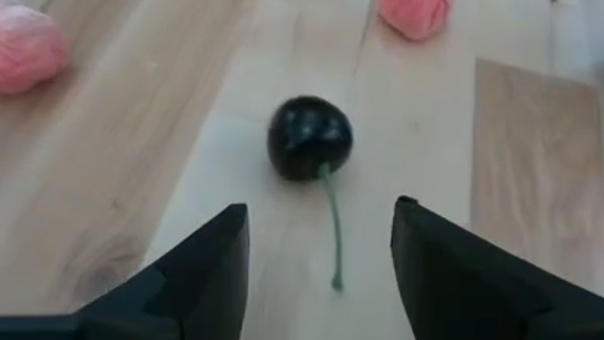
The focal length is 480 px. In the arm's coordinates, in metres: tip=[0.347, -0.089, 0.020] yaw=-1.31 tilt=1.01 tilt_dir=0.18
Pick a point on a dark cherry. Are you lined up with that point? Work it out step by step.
Dark cherry: at (310, 138)
Spot straight below the gripper: (296, 277)
Gap right in the picture ≈ 0.001 m
Gap up in the picture ≈ 0.032 m
Picture right, in the arm's axes = (cos(yaw), sin(yaw)) = (cos(-1.31), sin(-1.31)) = (0.258, -0.966)
Picture up, in the arm's axes = (-sin(yaw), cos(yaw)) = (0.966, 0.258)
Move = gap right · picture right + gap up · picture up = 0.001 · (0.258, -0.966) + 0.032 · (0.966, 0.258) = (0.031, 0.007) m
Target = tip + move = (0.347, -0.089) + (0.031, 0.007) = (0.378, -0.082) m
Length of the move = √(0.031² + 0.007²) = 0.032 m
Lined up (within 0.02 m)? 0.032 ≥ 0.02, so no
